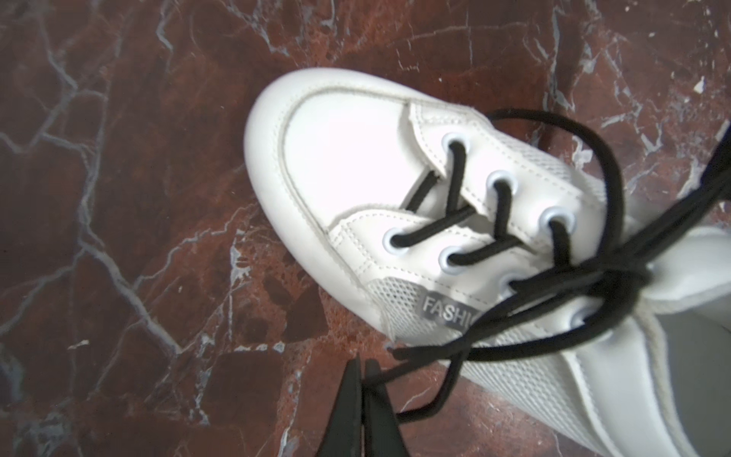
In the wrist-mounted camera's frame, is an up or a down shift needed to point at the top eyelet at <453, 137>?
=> Up
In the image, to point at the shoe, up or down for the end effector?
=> Up
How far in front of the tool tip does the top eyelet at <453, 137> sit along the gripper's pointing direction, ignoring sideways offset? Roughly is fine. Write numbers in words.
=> Three centimetres
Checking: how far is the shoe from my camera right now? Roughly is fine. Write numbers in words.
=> Eight centimetres
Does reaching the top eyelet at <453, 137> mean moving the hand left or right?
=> Right
